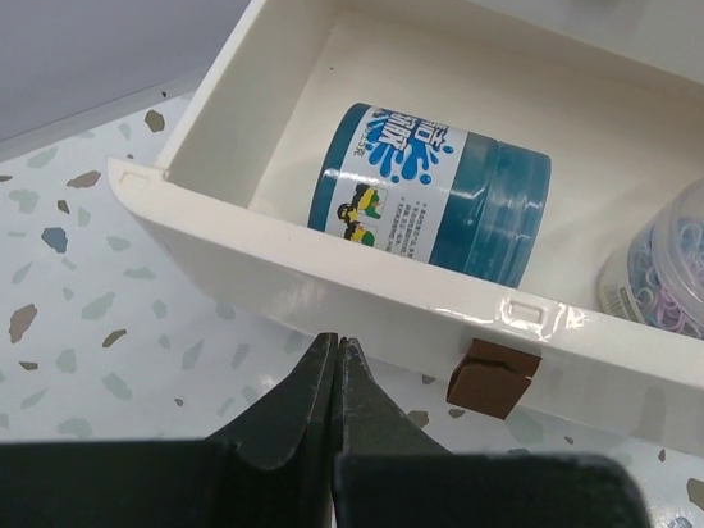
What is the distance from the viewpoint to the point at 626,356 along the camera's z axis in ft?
0.376

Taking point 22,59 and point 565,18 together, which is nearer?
point 565,18

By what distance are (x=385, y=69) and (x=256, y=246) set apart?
0.149m

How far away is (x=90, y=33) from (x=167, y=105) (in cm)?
6.4

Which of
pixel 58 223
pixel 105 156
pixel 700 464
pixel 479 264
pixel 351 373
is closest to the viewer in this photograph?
pixel 351 373

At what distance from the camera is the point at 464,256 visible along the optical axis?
166mm

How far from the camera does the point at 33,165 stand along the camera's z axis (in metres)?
0.329

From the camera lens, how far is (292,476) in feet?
0.172

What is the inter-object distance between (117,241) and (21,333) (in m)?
0.072

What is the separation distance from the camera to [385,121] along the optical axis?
0.177m

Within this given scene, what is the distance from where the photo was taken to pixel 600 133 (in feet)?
0.751

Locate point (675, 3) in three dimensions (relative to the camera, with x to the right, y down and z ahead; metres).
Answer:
(0.101, -0.082, 0.152)

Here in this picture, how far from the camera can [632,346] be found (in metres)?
0.115

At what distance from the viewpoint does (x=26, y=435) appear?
25.8 centimetres

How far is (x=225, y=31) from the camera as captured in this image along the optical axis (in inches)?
15.03

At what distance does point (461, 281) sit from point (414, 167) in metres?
0.057

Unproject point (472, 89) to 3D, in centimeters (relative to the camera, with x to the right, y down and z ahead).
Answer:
(5.8, -8.3, 23.6)

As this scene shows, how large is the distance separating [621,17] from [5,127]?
0.378 m

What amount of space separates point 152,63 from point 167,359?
0.225m

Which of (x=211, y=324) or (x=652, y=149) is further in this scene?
(x=211, y=324)

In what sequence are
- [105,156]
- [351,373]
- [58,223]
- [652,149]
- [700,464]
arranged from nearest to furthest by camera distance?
[351,373], [652,149], [700,464], [58,223], [105,156]

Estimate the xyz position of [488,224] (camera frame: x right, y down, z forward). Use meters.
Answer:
(0.045, -0.013, 0.164)

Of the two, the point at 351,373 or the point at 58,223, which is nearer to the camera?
the point at 351,373
